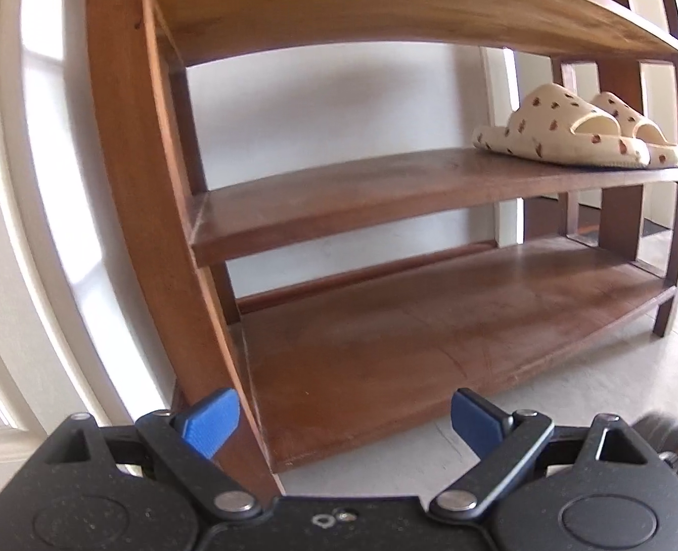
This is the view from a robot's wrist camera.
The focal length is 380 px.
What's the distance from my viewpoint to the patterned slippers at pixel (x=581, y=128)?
~12.0 inches
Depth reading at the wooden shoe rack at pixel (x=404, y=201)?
~9.3 inches
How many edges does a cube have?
Twelve edges
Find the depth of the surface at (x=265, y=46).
~15.4 inches
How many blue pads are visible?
There are two blue pads.
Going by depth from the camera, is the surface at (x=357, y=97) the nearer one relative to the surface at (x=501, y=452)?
No
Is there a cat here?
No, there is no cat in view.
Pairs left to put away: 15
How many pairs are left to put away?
There are 15 pairs left to put away.
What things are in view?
A wooden rack, cream patterned slippers, and a black gripper.
